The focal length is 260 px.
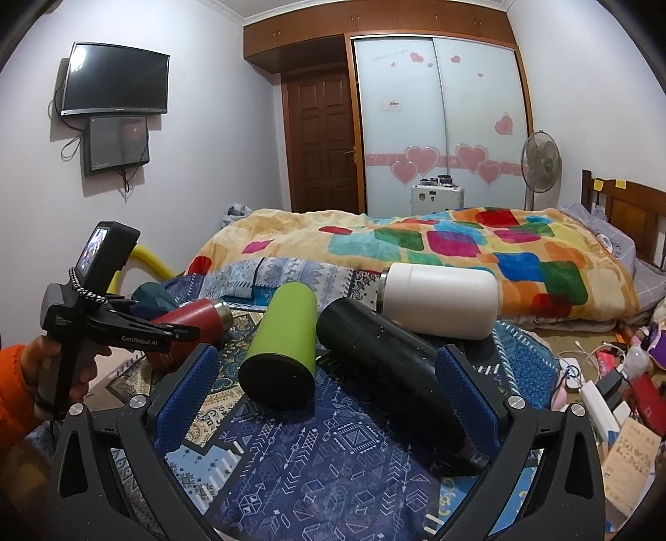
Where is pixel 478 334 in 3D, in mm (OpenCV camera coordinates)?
(167, 64, 241)

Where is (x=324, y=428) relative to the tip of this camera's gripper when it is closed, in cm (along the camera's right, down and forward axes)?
(-0.2, 8.7, 5.4)

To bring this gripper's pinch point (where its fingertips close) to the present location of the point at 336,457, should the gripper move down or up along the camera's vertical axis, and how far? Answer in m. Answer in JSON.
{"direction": "down", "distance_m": 0.097}

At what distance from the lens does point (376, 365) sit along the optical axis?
0.19 m

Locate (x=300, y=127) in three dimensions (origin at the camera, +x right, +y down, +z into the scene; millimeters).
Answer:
(-273, -1633, 2492)

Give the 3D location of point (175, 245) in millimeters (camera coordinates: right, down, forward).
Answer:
(-939, -192, 1405)

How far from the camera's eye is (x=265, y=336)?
0.21 m

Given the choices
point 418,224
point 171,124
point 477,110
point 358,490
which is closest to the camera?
point 358,490

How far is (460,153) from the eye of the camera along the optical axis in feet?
5.49

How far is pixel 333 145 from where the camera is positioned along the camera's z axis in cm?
247.8

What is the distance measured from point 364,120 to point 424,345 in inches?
82.84

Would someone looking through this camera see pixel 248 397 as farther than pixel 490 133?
No

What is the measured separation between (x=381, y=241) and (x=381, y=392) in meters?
0.51

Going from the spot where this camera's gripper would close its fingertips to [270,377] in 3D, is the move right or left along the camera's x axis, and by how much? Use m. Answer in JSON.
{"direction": "left", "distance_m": 0.044}

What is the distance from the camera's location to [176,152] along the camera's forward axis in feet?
4.27

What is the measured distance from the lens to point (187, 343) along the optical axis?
0.26 metres

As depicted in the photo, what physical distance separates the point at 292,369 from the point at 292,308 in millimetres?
90

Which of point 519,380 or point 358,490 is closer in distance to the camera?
point 358,490

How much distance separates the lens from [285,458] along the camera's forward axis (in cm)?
15.6

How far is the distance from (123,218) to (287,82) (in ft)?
7.81

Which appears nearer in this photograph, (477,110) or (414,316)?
(414,316)

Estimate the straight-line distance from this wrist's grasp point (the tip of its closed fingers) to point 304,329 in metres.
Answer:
0.11

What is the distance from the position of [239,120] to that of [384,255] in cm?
205.7

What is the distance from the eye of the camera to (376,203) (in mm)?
2060

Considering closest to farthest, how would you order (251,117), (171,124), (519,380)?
(519,380), (171,124), (251,117)

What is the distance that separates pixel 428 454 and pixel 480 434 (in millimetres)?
119

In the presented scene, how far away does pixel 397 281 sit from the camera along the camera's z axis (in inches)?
10.77
